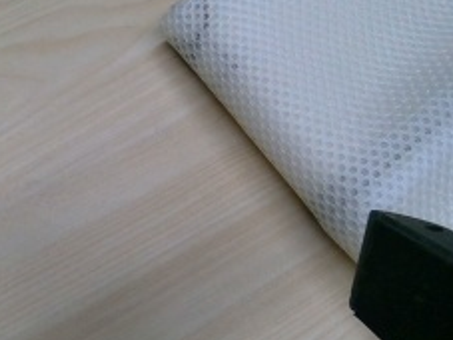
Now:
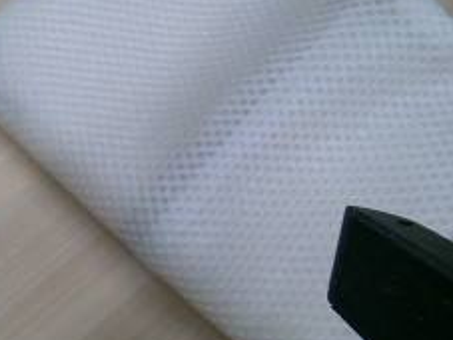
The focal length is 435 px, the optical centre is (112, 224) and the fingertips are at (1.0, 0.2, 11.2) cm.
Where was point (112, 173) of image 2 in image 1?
[312, 139]
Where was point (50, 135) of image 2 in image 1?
[253, 92]
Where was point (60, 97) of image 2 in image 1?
[276, 57]
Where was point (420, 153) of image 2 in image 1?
out of view
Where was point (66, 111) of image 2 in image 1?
[276, 73]
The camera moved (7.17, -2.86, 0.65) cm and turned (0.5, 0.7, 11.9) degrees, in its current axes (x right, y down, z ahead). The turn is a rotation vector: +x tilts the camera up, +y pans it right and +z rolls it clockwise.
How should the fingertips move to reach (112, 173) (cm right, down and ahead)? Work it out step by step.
Match in image 1: (312, 139)
Lens distortion: small
Corrected for the turn = (312, 139) rotated by (-0.5, -0.7, -11.9) degrees = (284, 105)
Parallax in x = 284 - 112 = 172 px
Pixels from centre = 284 - 112 = 172 px
Depth = (focal length * move right - pixels from centre * move ahead) / parallax = (435 * 7.17 - 172 * 0.65) / 172 = (3118.95 - 111.8) / 172 = 3007.15 / 172 = 17.5 cm
Right of the camera = (x - centre x) * depth / focal length = (112 - 112) * 17.5 / 435 = 0.0 cm
Down from the camera = (y - centre y) * depth / focal length = (173 - 224) * 17.5 / 435 = -2.1 cm
From the fingertips = (right, down, depth) - fingertips = (0.0, -2.1, 17.5) - (1.0, 0.2, 11.2) = (-1.0, -2.3, 6.3) cm
Is that point where the fingertips would close? no
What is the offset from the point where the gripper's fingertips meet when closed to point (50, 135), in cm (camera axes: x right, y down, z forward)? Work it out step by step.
Match in image 1: (253, 92)
Lens distortion: small
Corrected for the turn = (253, 92) rotated by (-0.5, -0.7, -11.9) degrees = (217, 71)
Parallax in x = 217 - 50 = 167 px
Pixels from centre = 217 - 112 = 105 px
Depth = (focal length * move right - pixels from centre * move ahead) / parallax = (435 * 7.17 - 105 * 0.65) / 167 = (3118.95 - 68.25) / 167 = 3050.7 / 167 = 18.3 cm
Right of the camera = (x - centre x) * depth / focal length = (50 - 112) * 18.3 / 435 = -2.6 cm
Down from the camera = (y - centre y) * depth / focal length = (135 - 224) * 18.3 / 435 = -3.7 cm
From the fingertips = (right, down, depth) - fingertips = (-2.6, -3.7, 18.3) - (1.0, 0.2, 11.2) = (-3.6, -3.9, 7.1) cm
Is that point where the fingertips would close? no
